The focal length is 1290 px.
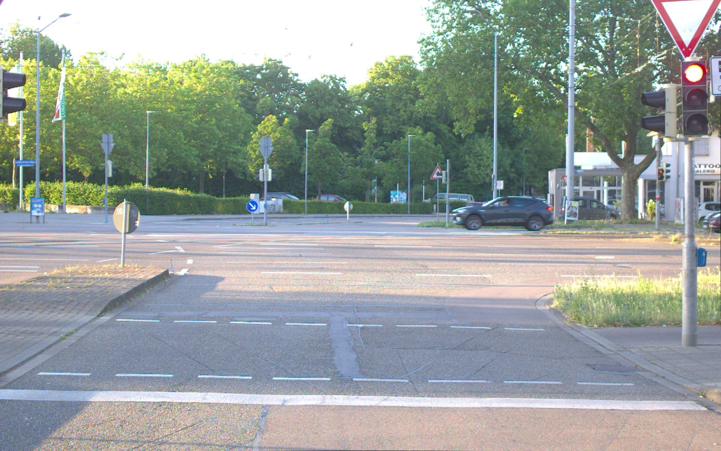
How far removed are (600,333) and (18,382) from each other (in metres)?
7.82

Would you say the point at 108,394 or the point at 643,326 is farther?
the point at 643,326

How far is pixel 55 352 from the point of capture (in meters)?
12.9

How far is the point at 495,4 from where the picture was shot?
71160 mm

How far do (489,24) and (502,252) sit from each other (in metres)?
36.2

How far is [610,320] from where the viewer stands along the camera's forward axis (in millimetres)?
16594

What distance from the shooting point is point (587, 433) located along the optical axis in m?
8.96

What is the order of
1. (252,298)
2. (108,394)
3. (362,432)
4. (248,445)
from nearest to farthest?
(248,445), (362,432), (108,394), (252,298)

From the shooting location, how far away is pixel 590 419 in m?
9.52

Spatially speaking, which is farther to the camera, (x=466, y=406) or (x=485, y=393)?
(x=485, y=393)

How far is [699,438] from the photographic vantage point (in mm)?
8893

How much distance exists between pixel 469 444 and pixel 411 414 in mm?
1117

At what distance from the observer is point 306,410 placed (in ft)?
31.8

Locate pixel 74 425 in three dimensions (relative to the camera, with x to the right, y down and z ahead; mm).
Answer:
(-1955, 1398, 8874)

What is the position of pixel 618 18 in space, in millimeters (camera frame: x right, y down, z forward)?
(14078, -10865, 69522)

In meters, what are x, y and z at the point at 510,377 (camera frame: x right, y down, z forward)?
(1.41, 1.44, 11.91)

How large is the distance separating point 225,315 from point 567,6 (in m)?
52.2

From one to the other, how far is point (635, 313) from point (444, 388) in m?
6.21

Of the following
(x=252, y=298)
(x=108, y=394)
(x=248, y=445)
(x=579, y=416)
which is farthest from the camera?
(x=252, y=298)

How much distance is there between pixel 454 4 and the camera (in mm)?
69846

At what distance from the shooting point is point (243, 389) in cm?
1074

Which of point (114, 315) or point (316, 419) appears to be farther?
point (114, 315)

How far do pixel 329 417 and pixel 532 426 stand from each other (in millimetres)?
1487
